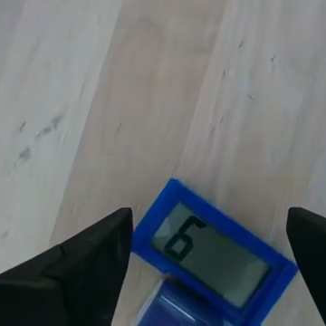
How much distance separates the camera from point (323, 213), in cm? Digits only. 12.5
Is point (144, 18) nearer the camera than point (298, 253), or is it the reverse? point (298, 253)
Need depth of the blue block near (212, 256) from the camera. (in cm) Digits only. 11.8
